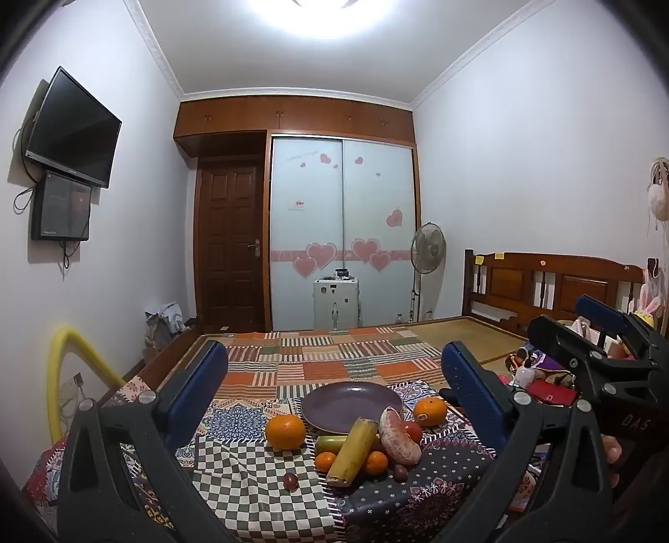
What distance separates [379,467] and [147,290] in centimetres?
215.5

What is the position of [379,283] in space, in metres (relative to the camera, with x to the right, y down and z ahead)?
(0.435, 0.136, 2.497)

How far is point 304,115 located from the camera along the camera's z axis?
223.3 centimetres

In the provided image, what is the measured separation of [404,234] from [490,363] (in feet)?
5.724

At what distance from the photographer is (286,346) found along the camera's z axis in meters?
1.312

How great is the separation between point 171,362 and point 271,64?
238.2 cm

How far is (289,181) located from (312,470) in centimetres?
233.5

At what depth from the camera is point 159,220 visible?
191.6cm

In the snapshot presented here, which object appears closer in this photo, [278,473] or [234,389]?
[278,473]

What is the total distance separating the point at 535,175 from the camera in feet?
3.588

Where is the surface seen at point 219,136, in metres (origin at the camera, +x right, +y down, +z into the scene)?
(-1.168, -1.335, 2.148)

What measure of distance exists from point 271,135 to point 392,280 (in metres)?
1.868

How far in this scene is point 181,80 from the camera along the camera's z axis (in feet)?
5.339

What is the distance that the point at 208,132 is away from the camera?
6.713ft

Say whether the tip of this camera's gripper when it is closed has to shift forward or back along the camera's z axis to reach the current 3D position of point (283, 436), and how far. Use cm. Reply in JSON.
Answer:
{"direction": "forward", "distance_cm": 19.5}

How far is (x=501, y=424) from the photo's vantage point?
0.206ft

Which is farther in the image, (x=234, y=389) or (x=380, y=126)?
(x=380, y=126)

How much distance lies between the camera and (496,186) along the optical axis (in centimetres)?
145.9

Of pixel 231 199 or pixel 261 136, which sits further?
pixel 231 199

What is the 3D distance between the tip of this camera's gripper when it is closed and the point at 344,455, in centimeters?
25.6

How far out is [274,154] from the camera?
2249mm

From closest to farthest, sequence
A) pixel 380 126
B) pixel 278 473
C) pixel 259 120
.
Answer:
pixel 278 473 → pixel 259 120 → pixel 380 126

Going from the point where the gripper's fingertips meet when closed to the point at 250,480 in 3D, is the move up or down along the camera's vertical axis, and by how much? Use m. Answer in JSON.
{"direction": "down", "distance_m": 0.256}

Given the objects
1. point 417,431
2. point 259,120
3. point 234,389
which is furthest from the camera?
point 259,120

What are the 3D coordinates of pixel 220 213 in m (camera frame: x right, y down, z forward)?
(-1.334, -0.649, 2.731)

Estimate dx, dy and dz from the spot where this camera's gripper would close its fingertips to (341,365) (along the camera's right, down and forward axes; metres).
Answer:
(0.027, 0.392, 0.962)

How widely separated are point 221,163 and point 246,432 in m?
3.052
